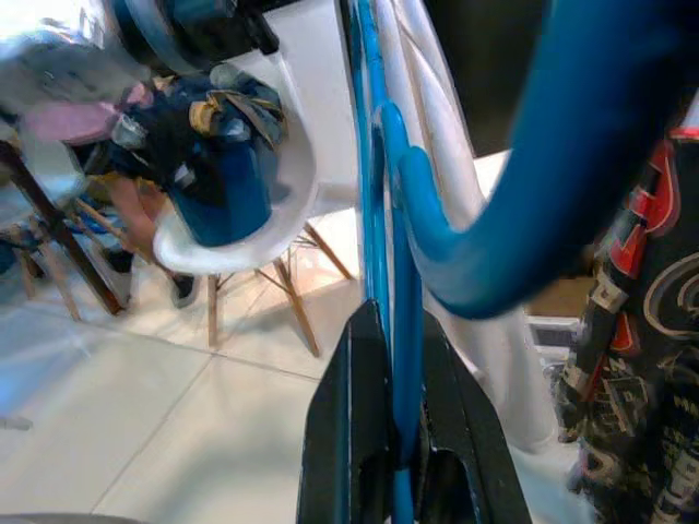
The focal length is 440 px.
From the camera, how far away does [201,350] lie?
1304mm

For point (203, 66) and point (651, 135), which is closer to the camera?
point (651, 135)

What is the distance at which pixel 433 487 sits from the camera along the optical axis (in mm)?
66

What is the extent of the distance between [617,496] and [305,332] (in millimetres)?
770

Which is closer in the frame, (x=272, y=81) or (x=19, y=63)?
(x=19, y=63)

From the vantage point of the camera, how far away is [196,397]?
1166mm

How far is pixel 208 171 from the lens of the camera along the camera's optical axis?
0.918m

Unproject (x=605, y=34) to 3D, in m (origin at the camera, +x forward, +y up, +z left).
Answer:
(0.058, 0.030, -0.034)

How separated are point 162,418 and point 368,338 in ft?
4.027

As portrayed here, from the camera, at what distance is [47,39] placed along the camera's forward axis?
220mm

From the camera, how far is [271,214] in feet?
3.630

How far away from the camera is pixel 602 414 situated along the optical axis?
49.1 centimetres

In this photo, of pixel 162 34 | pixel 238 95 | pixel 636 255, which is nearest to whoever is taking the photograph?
pixel 162 34

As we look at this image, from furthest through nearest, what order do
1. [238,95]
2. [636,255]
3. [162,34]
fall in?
[238,95] > [636,255] > [162,34]

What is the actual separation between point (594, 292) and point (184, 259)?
885 millimetres

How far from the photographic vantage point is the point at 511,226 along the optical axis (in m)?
0.063

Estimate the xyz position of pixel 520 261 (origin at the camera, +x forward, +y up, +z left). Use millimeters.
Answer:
(62, -1, -24)

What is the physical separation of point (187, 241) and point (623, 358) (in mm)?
945

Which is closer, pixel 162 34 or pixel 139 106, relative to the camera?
pixel 162 34

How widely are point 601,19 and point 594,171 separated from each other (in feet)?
0.066

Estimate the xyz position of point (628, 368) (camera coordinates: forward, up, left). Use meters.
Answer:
(0.438, -0.113, -0.280)

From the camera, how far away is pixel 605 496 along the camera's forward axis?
56.6 centimetres

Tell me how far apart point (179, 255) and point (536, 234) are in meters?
1.090
